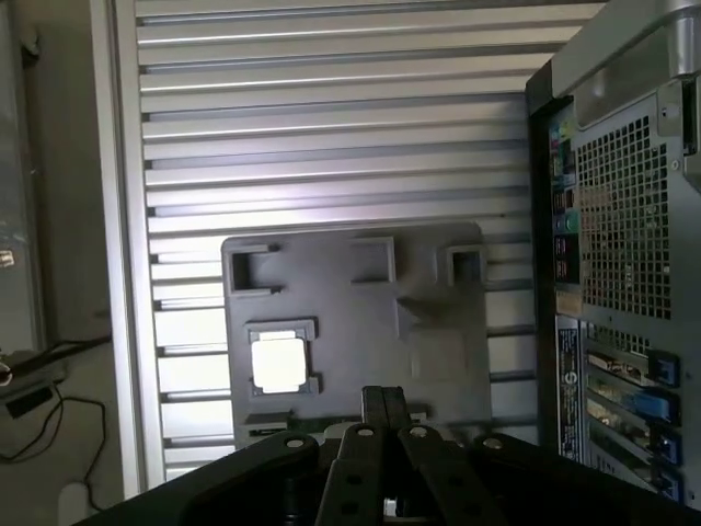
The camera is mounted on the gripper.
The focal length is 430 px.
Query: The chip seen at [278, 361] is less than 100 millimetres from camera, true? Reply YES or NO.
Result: NO
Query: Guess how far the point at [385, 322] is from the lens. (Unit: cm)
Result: 35.7 centimetres or so.
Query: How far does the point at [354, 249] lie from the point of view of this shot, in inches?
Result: The camera is 14.0 inches from the point at [354, 249].
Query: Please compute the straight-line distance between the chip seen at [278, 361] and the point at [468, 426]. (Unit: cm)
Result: Around 16.8 centimetres, point to point.
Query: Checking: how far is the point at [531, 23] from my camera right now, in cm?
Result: About 35.8 centimetres from the camera.
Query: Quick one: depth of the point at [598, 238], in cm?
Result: 28.3 centimetres.
